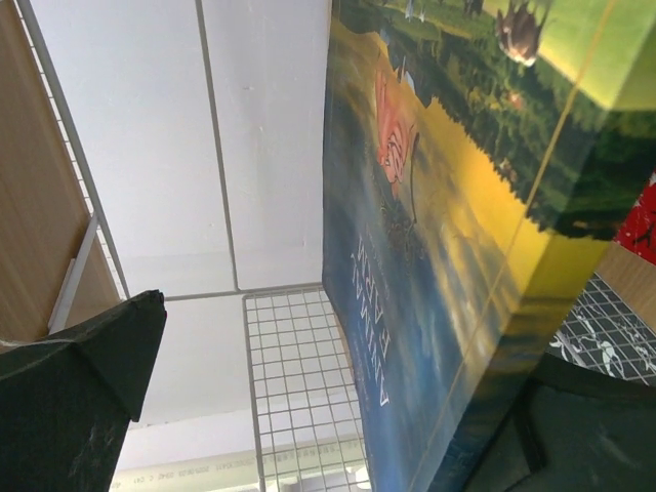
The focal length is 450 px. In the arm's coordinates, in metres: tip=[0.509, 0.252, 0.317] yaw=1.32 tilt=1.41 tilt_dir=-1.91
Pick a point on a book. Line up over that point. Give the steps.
Book: at (517, 91)
Going straight down, the gripper lands at: (284, 303)
Offset right in the image: about 0.042 m
Offset up in the image: about 0.091 m
Image right, in the arm's axes = (cos(yaw), sin(yaw)) = (cos(1.32), sin(1.32)) = (0.248, 0.969)
Image up, in the arm's axes = (-sin(yaw), cos(yaw)) = (-0.969, 0.248)
Move = offset right * image right + offset up * image up = 0.042 * (0.248, 0.969) + 0.091 * (-0.969, 0.248) = (-0.078, 0.063) m
Target = tip + move = (0.509, 0.252) + (-0.078, 0.063) = (0.431, 0.315) m
Length of the move = sqrt((-0.078)^2 + 0.063^2) = 0.100 m
Lined up before the move (within 0.02 m)? 0.100 >= 0.02, so no
